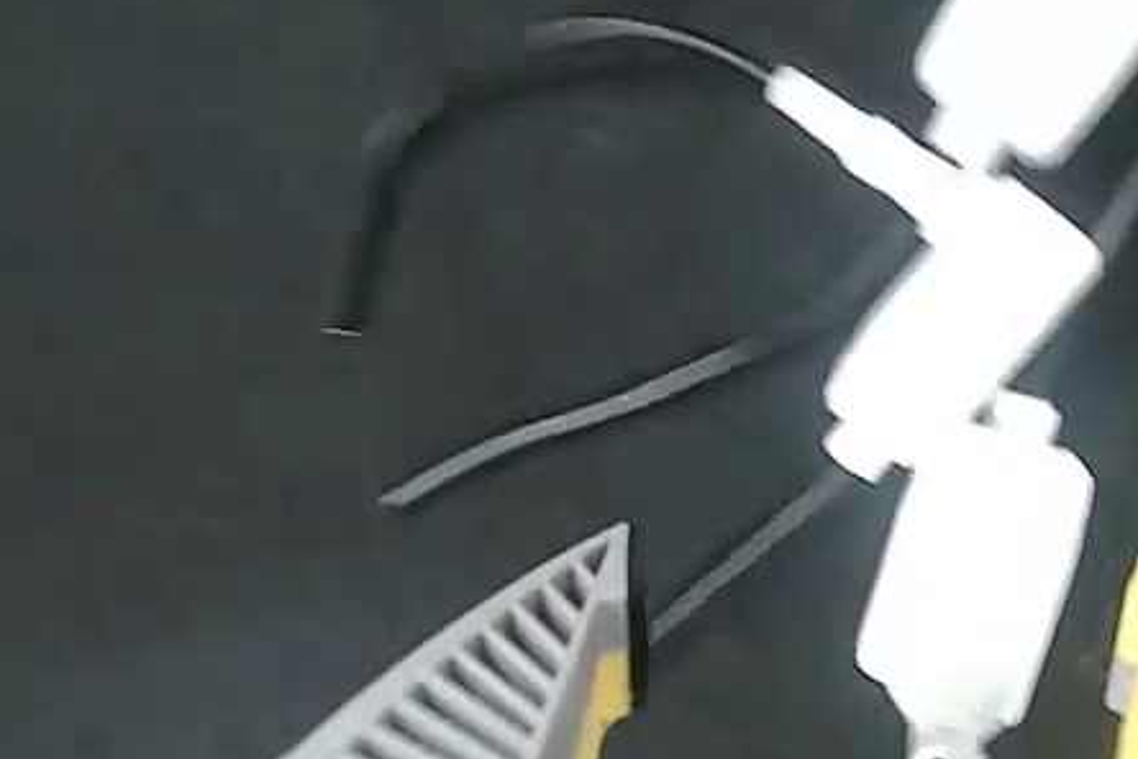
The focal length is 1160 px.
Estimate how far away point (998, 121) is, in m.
0.196
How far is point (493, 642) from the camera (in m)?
0.107
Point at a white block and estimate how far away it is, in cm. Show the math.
Location: (977, 578)
Edge pixels: (883, 558), (1058, 617)
Size in pixels = sqrt((1058 - 883)**2 + (617 - 558)**2) = 185 px
True size ~ 3.1 cm
Distance from the camera = focal length * true size / size in pixels = 1160 * 3.1 / 185 = 19.4 cm
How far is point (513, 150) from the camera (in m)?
0.226
